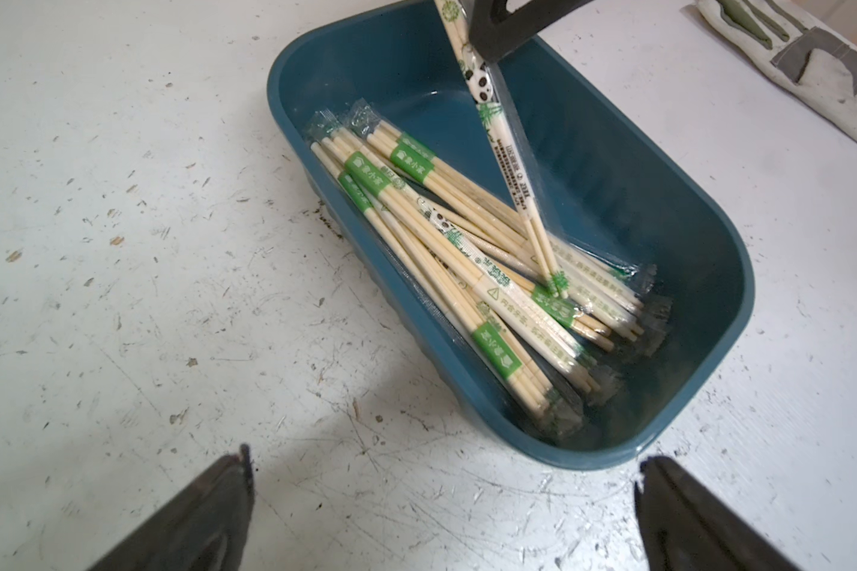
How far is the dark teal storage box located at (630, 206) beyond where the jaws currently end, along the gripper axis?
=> About 17.2 centimetres, forward only.
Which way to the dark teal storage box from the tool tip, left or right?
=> Should be right.
